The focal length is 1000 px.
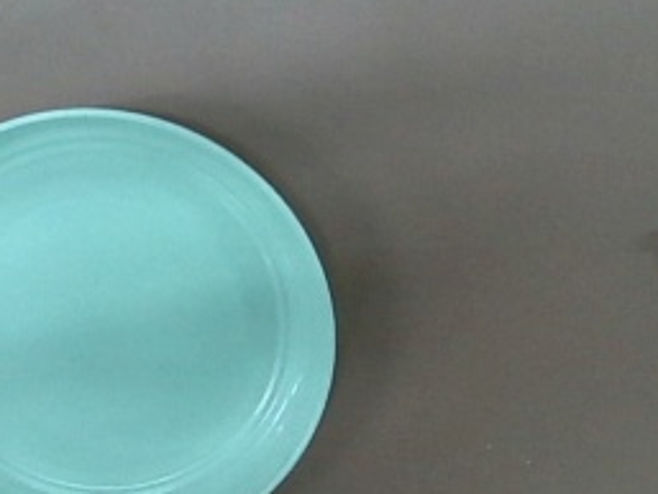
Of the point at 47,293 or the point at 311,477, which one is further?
the point at 311,477

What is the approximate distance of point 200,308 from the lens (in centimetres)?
42.2

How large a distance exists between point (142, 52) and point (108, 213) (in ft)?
0.221

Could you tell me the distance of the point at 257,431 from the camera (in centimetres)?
43.2

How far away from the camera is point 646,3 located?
417 mm

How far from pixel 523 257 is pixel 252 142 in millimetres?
127

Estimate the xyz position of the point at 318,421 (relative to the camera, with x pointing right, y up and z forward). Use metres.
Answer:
(-0.005, -0.074, 0.420)

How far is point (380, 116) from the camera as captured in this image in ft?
1.365

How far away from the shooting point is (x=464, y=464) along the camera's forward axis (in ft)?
1.514

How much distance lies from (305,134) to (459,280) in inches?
3.64

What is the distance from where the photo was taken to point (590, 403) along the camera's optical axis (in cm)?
46.0

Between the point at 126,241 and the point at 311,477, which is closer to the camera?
the point at 126,241

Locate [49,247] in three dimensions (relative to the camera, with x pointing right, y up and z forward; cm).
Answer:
(-11.8, 0.0, 40.9)

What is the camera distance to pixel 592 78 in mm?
422

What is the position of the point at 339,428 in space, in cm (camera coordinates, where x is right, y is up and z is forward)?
(0.3, -8.2, 45.0)

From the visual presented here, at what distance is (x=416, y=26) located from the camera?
1.340 feet

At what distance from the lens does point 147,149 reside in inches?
15.61

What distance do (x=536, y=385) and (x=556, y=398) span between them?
0.012m

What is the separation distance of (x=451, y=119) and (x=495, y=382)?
0.120m

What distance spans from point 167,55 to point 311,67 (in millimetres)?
58
